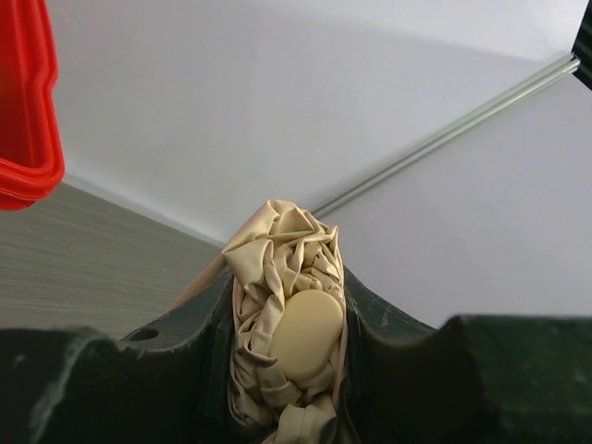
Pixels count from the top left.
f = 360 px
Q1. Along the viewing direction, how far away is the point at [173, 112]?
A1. Approximately 559 millimeters.

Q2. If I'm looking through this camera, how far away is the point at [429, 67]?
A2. The point at [429, 67] sits about 688 millimeters away.

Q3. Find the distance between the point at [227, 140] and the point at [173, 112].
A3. Roughly 114 millimeters.

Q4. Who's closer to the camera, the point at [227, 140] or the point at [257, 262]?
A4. The point at [257, 262] is in front.

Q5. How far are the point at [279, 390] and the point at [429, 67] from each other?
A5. The distance is about 738 millimeters.

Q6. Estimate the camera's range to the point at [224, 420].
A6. The depth is 90 millimeters.

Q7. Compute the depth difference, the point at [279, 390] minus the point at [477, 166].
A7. Approximately -767 millimeters.

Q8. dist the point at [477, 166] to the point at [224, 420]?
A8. Close to 902 millimeters.

